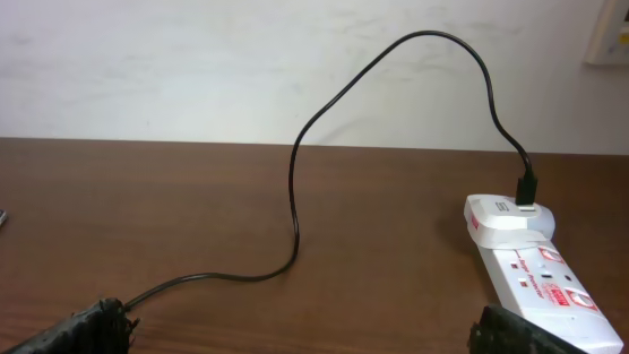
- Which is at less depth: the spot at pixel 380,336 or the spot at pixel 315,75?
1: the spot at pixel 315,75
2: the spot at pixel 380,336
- 2: the spot at pixel 380,336
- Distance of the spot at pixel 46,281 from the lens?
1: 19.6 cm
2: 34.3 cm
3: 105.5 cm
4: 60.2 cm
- 2: 34.3 cm
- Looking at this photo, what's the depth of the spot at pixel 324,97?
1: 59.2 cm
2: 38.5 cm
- 1: 59.2 cm
